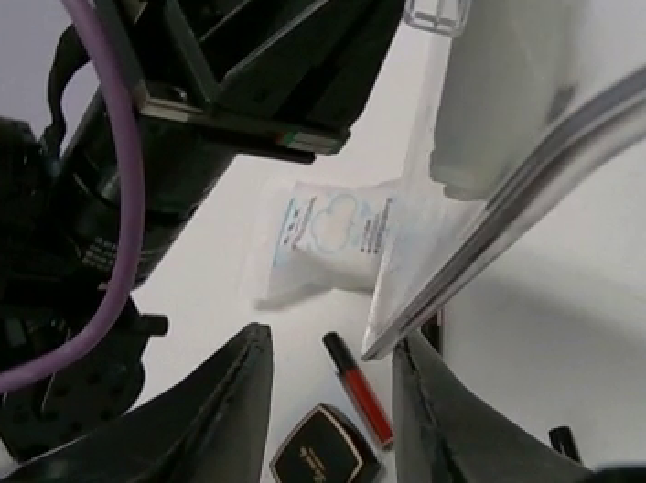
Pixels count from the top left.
Tell me if the point at (x=515, y=357) is nearer to the camera than 300mm. -> no
Is the point at (x=236, y=15) further away from the camera than the point at (x=495, y=456)? -> yes
Of the point at (x=96, y=156) and the point at (x=387, y=452), which is a longer way from the camera? -> the point at (x=387, y=452)
The point at (x=515, y=357) from the point at (x=231, y=328), distance? -> ~274mm
Now find how far the point at (x=236, y=15) is from the point at (x=96, y=156). -> ~82mm
Along the viewing direction, how far away is the point at (x=308, y=193)? -> ~579mm
Give me the range from the camera to the point at (x=231, y=328). -> ~636mm
